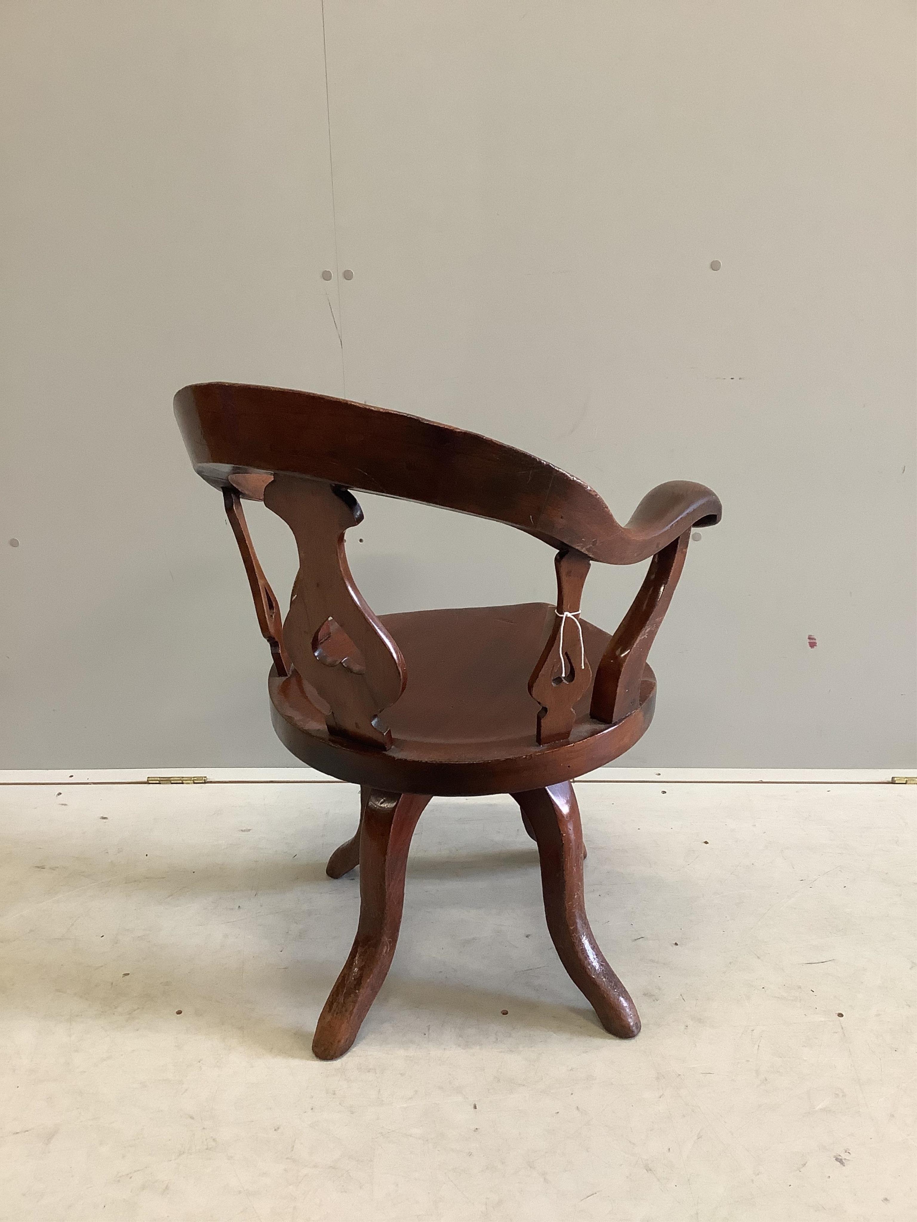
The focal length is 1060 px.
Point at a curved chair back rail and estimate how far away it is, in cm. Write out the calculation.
Pixel: (421, 467)
Opposite edges: (175, 412), (714, 522)
Size in pixels = √((714 − 175)² + (522 − 412)²) = 550 px
True size ≈ 53.4 cm
Depth = focal length × true size ÷ size in pixels = 1060 × 53.4 ÷ 550 = 102.9 cm
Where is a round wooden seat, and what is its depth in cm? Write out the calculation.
Pixel: (464, 709)
Opposite edges: (276, 727), (654, 687)
Size in pixels = √((654 − 276)² + (727 − 687)²) = 380 px
True size ≈ 45.8 cm
Depth = focal length × true size ÷ size in pixels = 1060 × 45.8 ÷ 380 = 127.8 cm
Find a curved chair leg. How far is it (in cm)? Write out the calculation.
Pixel: (373, 917)
Opposite edges: (334, 1058), (400, 794)
Size in pixels = √((400 − 334)² + (1058 − 794)²) = 272 px
True size ≈ 35.1 cm
Depth = focal length × true size ÷ size in pixels = 1060 × 35.1 ÷ 272 = 136.8 cm
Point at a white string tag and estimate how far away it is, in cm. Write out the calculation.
Pixel: (560, 640)
Opposite edges: (565, 678), (567, 611)
Size in pixels = √((567 − 565)² + (678 − 611)²) = 67 px
True size ≈ 7.1 cm
Depth = focal length × true size ÷ size in pixels = 1060 × 7.1 ÷ 67 = 112.3 cm
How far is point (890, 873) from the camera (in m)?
1.707
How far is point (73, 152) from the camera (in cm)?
173.1
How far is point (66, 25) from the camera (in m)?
1.678
